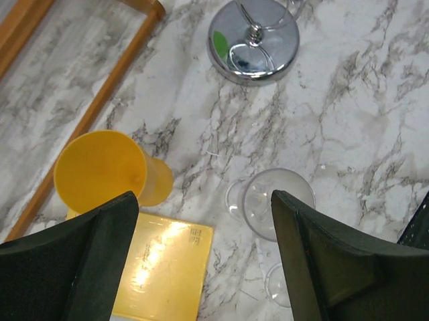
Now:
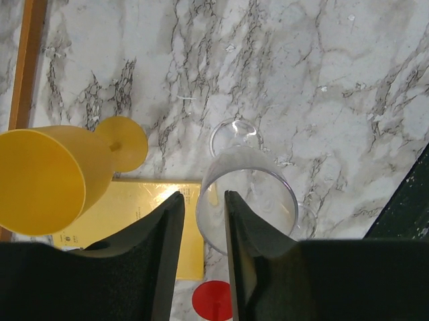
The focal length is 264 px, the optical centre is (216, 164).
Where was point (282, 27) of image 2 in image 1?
[295, 117]
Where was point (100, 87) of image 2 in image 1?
[147, 133]
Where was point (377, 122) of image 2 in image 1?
[364, 201]
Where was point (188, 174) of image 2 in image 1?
[201, 218]
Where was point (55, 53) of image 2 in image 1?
[120, 102]
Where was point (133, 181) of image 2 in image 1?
[152, 215]
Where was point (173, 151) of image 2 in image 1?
[193, 195]
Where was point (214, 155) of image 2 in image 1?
[227, 205]
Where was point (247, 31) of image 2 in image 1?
[269, 115]
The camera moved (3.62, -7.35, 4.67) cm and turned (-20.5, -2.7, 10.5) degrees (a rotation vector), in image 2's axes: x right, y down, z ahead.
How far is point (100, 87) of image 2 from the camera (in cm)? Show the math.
Match in image 1: (147, 133)
Lens distortion: small
Without the rotation = (147, 133) rotated by (20.5, 2.7, -10.5) degrees = (140, 44)
Parallax in y = 44 - 87 = -43 px
Pixels from centre = 44 - 164 = -120 px
Depth = (focal length * move down - pixels from centre * move ahead) / parallax = (264 * (-7.35) - (-120) * 4.67) / (-43) = (-1940.4 - (-560.4)) / (-43) = -1380 / (-43) = 32.1 cm
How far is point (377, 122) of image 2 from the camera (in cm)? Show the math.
Match in image 1: (364, 201)
Lens distortion: small
Without the rotation = (364, 201) rotated by (20.5, 2.7, -10.5) degrees = (382, 75)
Parallax in y = 75 - 122 = -47 px
Pixels from centre = 75 - 164 = -89 px
Depth = (focal length * move down - pixels from centre * move ahead) / parallax = (264 * (-7.35) - (-89) * 4.67) / (-47) = (-1940.4 - (-415.63)) / (-47) = -1524.77 / (-47) = 32.4 cm
